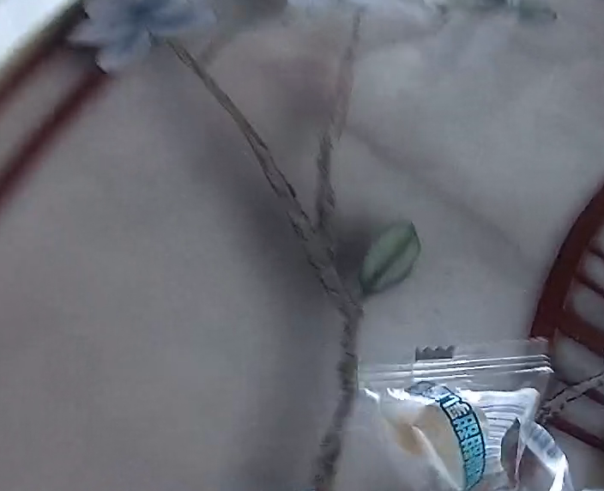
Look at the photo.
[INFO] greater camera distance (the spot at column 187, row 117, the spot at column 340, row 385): the spot at column 187, row 117
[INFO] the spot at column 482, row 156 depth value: 20 centimeters
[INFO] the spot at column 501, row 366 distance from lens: 16 centimeters
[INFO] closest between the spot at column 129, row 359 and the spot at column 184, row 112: the spot at column 129, row 359
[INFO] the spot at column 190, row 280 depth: 16 centimeters
